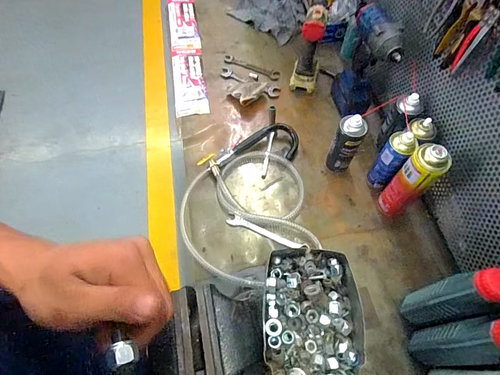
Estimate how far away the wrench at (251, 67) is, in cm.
104.2
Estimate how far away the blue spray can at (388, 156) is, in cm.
76.7
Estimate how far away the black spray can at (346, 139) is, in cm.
78.3
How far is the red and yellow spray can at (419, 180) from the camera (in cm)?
70.5
